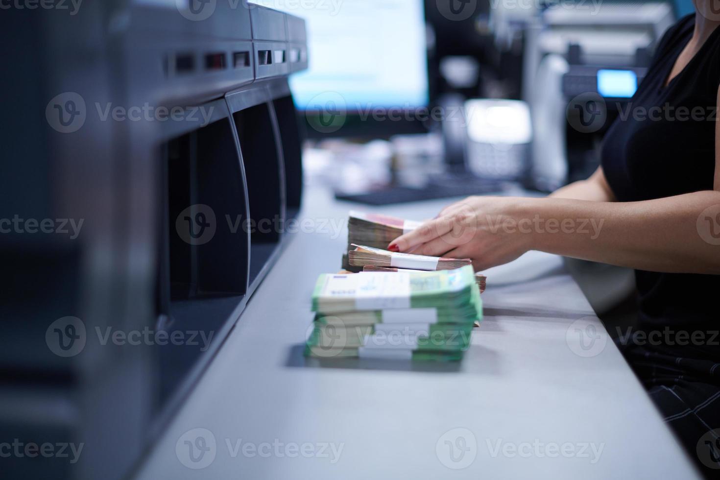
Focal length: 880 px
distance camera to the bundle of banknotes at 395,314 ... 0.757 m
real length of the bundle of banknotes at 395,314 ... 0.146 m
